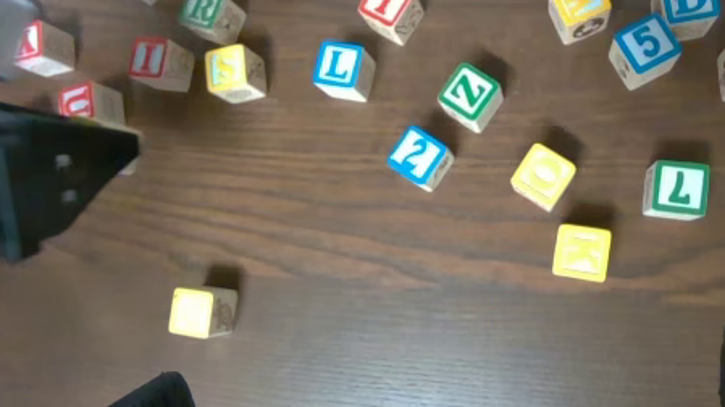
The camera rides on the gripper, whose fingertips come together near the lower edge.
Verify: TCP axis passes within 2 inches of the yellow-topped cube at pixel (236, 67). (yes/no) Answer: no
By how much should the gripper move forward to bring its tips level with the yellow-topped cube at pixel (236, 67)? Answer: The yellow-topped cube at pixel (236, 67) is 11.7 inches ahead.
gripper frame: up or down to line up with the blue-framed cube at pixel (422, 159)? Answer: For pointing at the blue-framed cube at pixel (422, 159), the required vertical shift in the end effector's frame is down.
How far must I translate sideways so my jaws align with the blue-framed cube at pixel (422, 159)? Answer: 0.5 inches to the left to line up with the blue-framed cube at pixel (422, 159).
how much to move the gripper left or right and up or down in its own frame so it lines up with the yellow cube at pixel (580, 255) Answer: Aligning the claw with the yellow cube at pixel (580, 255) in the gripper's own frame takes 3.2 inches to the right and 3.3 inches down.
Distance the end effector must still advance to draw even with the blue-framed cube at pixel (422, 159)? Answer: Estimated 9.5 inches.
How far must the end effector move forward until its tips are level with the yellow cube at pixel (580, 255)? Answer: The yellow cube at pixel (580, 255) is 7.8 inches ahead.
